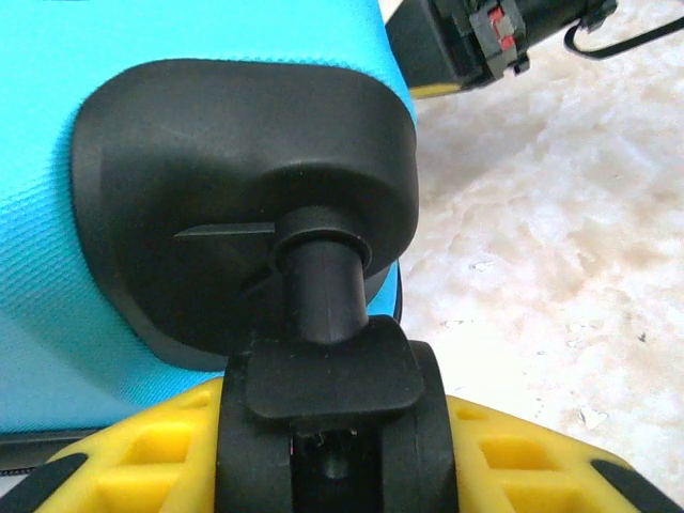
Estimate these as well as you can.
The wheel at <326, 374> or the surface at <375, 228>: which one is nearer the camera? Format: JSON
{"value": "wheel at <326, 374>"}
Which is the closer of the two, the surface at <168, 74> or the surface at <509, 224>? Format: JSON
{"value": "surface at <168, 74>"}
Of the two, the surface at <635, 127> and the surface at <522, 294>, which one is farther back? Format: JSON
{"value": "surface at <635, 127>"}
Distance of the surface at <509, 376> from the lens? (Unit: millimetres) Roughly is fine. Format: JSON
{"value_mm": 265}
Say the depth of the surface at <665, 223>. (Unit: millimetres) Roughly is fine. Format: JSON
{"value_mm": 323}
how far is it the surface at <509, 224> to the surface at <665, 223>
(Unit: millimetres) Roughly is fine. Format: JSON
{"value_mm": 122}
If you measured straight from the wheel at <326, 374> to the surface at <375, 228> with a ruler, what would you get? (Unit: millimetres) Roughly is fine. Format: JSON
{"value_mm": 35}
